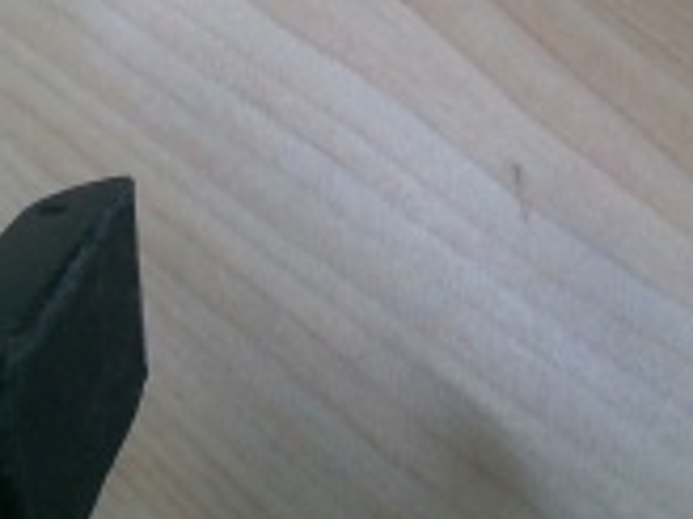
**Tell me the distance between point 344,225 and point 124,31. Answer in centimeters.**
4.6 cm

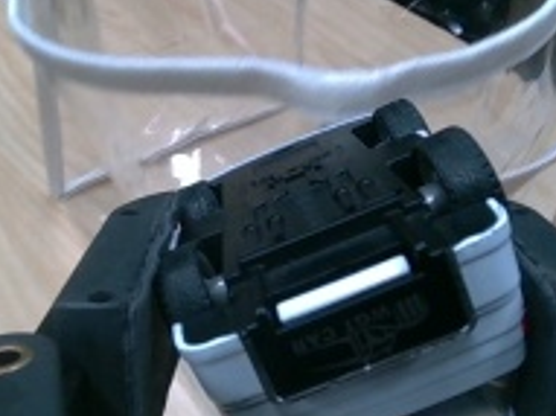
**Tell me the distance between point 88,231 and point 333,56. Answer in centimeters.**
26.6 cm

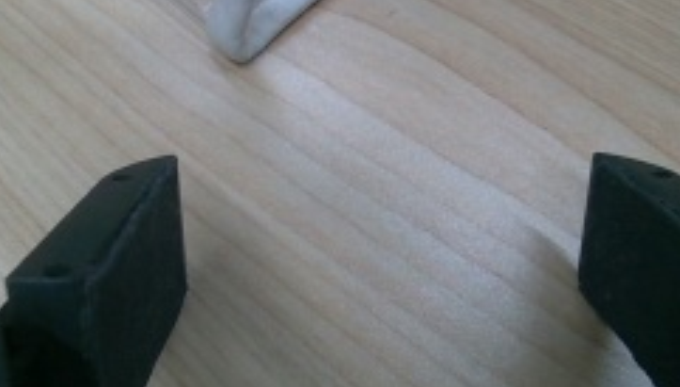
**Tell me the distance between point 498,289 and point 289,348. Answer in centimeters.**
3.7 cm

